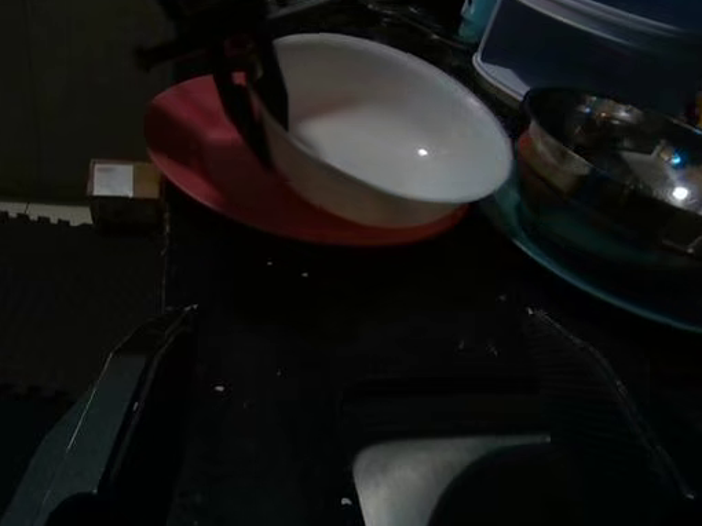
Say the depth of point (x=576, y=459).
9.1 centimeters.

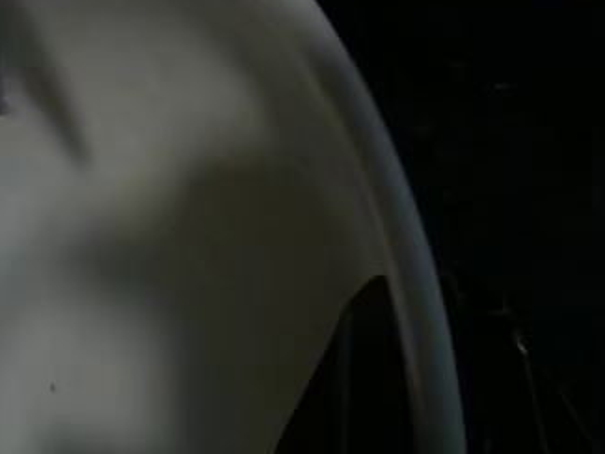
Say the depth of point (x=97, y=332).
14.4 centimeters.

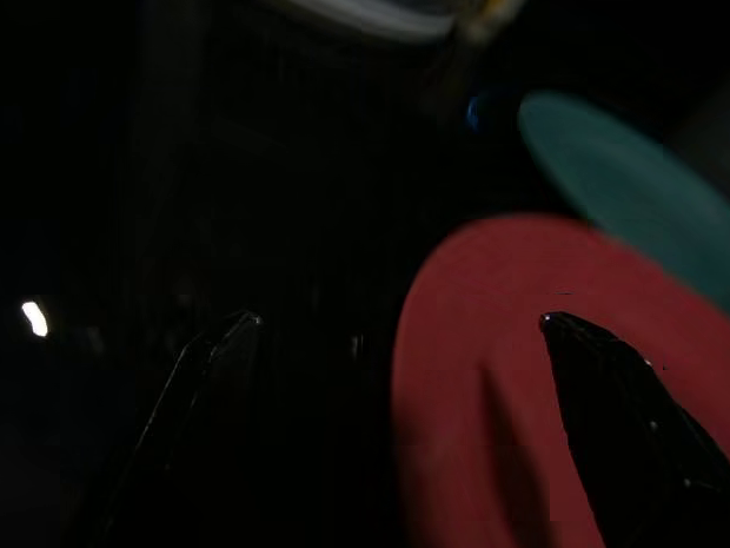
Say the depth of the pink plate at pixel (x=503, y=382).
14.5 centimeters.

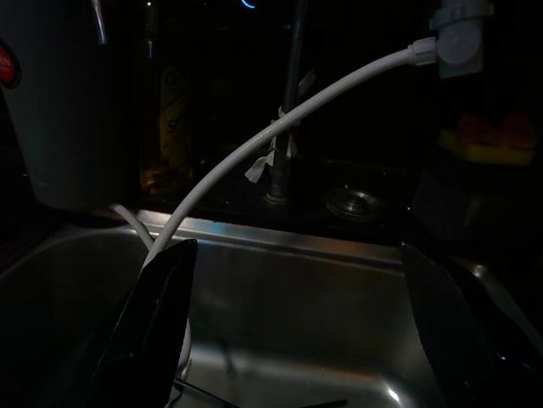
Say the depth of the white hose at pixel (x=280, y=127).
30.5 centimeters.

